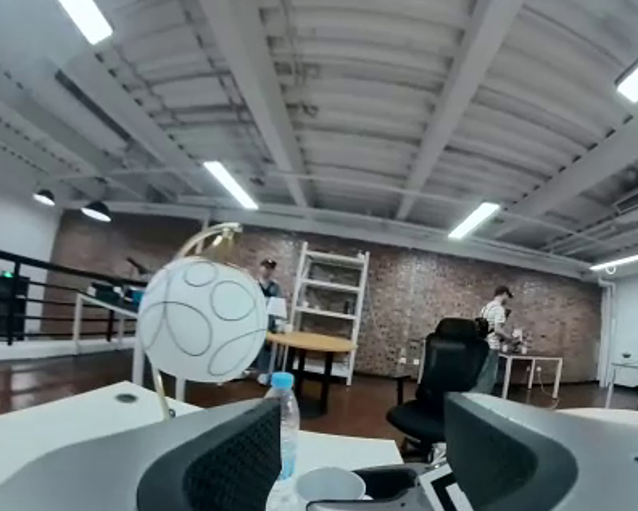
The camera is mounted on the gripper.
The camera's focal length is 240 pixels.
Between the spot at [434, 432] and the spot at [406, 147], the object deeper in the scene is the spot at [406, 147].
The distance from the spot at [390, 218] to the spot at [331, 263] is 1.41 meters.
The spot at [331, 263] has a depth from the camera of 4.25 meters.
The estimated depth of the spot at [316, 268] from the camera is 4.35 meters.
